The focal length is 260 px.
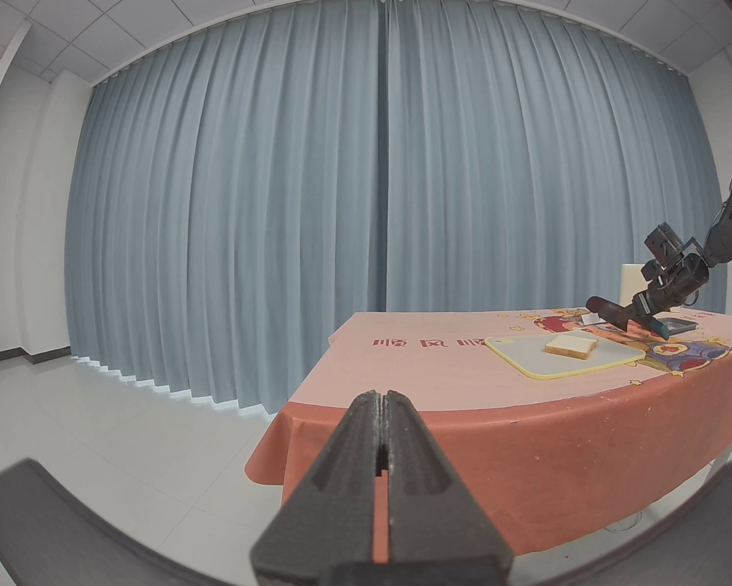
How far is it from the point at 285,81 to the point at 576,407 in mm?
1840

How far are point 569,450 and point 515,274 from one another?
1211mm

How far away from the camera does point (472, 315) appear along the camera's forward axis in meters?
0.75

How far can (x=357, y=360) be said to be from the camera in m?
0.41

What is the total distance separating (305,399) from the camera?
26.7 cm

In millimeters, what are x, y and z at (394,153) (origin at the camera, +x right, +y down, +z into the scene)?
(143, -705, 1172)

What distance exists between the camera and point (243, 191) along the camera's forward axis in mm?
1296

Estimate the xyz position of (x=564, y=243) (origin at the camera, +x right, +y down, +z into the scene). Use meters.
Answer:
(1.110, -0.250, 1.177)

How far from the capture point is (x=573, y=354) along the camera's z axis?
0.34 m

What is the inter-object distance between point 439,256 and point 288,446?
116.4cm

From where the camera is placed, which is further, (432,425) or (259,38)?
(259,38)

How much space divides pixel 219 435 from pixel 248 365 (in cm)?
43.6

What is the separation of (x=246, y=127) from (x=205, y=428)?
1.75 meters

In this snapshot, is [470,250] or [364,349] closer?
[364,349]

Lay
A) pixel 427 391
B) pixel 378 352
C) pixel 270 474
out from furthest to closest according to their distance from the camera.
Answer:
pixel 378 352
pixel 427 391
pixel 270 474

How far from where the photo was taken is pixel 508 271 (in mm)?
1208

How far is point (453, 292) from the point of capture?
127.0 centimetres

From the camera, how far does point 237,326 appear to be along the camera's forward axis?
136.8 cm

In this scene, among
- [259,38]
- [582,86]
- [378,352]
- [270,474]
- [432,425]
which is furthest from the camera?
[259,38]

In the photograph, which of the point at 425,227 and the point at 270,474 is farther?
the point at 425,227

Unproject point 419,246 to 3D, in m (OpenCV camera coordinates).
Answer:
(0.267, -0.227, 1.243)

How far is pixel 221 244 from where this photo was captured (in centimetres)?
134.2

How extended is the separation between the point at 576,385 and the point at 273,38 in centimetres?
225.1
